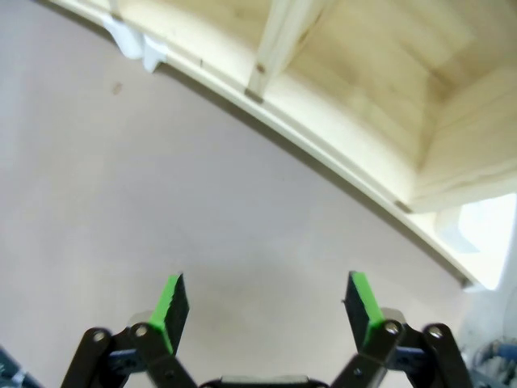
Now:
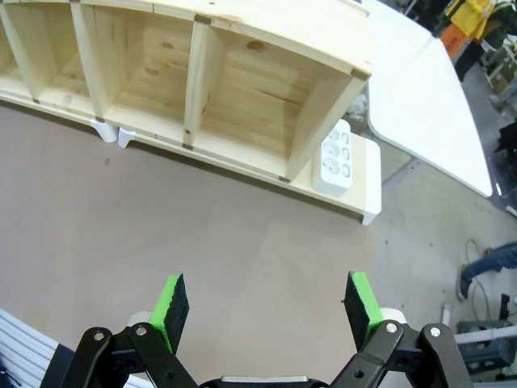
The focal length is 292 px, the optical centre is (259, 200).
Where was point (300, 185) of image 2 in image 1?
[420, 223]
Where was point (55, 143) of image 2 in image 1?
[55, 46]
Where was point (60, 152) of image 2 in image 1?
[56, 60]
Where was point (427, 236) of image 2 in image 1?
hidden
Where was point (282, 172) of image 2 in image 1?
[404, 192]
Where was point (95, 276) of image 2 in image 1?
[54, 271]
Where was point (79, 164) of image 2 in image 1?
[76, 83]
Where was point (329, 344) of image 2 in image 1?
out of view
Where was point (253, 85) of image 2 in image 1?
[390, 27]
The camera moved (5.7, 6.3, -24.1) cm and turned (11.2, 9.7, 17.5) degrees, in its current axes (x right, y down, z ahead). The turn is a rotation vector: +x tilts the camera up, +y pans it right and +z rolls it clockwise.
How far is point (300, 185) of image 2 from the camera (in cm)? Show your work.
Match in image 1: (420, 223)
Lens distortion: too large to triangulate
Depth: about 55.6 cm
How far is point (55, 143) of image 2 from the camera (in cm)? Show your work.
Match in image 1: (55, 46)
Lens distortion: too large to triangulate
Depth: about 50.9 cm
